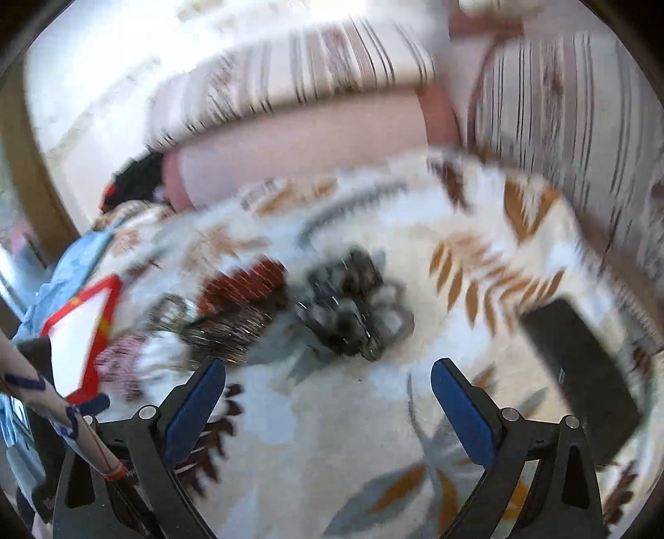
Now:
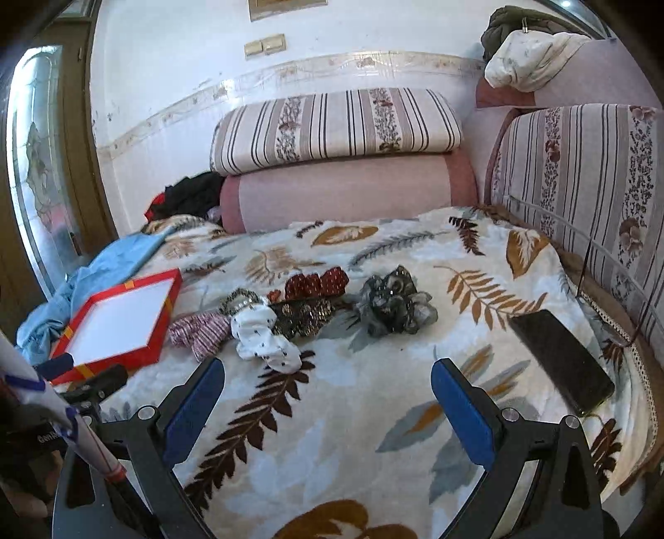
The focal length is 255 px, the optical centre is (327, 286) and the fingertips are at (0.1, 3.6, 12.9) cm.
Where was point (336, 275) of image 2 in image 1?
[269, 269]
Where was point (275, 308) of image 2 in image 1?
[186, 331]
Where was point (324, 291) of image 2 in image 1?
[251, 294]
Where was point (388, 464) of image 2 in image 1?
out of view
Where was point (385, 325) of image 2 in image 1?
[333, 347]
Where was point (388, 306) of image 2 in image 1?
[333, 322]
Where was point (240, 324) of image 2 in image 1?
[142, 368]
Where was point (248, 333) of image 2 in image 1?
[149, 381]
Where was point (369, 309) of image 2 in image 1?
[309, 324]
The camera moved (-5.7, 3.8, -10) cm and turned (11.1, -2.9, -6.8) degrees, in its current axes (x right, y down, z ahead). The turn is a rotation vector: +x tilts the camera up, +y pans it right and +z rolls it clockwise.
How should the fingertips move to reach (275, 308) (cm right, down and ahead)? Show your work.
In image 1: (186, 331)
Lens distortion: too large to triangulate
Depth ≈ 29.5 cm
Right of the camera ≈ -6.2 cm
Down from the camera ≈ 2.6 cm
From the fingertips = (right, down, depth) − fingertips = (-6.2, 2.6, 29.5) − (0.1, 3.6, 12.9) = (-6.3, -1.0, 16.6) cm
Between the fingers? no
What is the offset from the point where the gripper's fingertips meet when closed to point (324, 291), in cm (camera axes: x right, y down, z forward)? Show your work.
In image 1: (251, 294)
Lens distortion: small
With the camera's turn undone = (251, 294) rotated by (-11.1, 2.9, 6.8) degrees = (260, 335)
Disparity in x = 260 − 324 = -64 px
Pixels from centre = 260 − 327 = -67 px
Depth = (focal length × move right − pixels from centre × move ahead) / disparity = (255 × (-5.7) − (-67) × (-10)) / (-64) = (-1453.5 − 670) / (-64) = -2123.5 / (-64) = 33.2 cm
Right of the camera = (x − centre x) × depth / focal length = (324 − 327) × 33.2 / 255 = -0.4 cm
Down from the camera = (y − centre y) × depth / focal length = (291 − 286) × 33.2 / 255 = 0.7 cm
From the fingertips = (right, down, depth) − fingertips = (-0.4, 0.7, 33.2) − (0.1, 3.6, 12.9) = (-0.5, -2.9, 20.3) cm
Between the fingers? no
